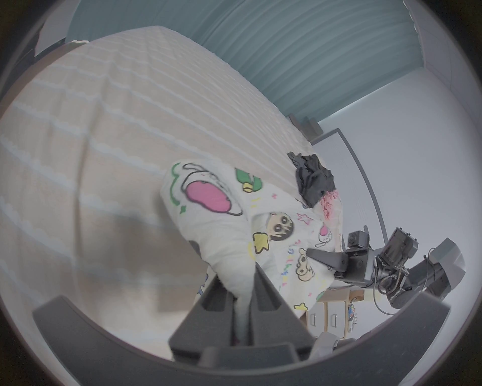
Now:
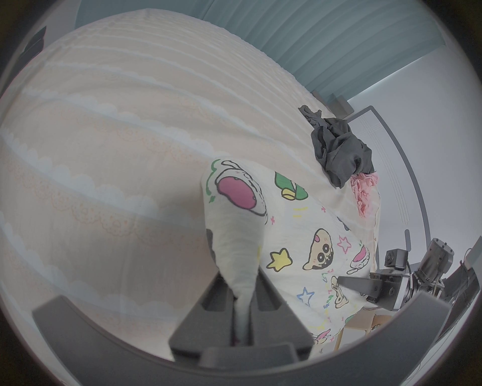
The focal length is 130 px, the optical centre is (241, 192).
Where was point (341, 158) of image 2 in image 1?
[313, 193]
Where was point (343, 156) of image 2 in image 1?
[314, 191]
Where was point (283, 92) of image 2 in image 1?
[278, 143]
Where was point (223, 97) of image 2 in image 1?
[263, 173]
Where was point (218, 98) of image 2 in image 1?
[262, 175]
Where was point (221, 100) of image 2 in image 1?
[263, 176]
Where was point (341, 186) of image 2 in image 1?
[312, 207]
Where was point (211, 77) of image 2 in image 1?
[254, 156]
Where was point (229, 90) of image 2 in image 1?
[262, 165]
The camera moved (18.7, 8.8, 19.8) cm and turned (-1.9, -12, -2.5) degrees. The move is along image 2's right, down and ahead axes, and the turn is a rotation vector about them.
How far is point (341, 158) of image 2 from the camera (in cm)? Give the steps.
In image 1: (313, 193)
Lens distortion: too large to triangulate
Depth ≈ 27.0 cm
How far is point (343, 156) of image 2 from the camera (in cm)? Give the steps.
In image 1: (314, 191)
Lens distortion: too large to triangulate
Depth ≈ 26.9 cm
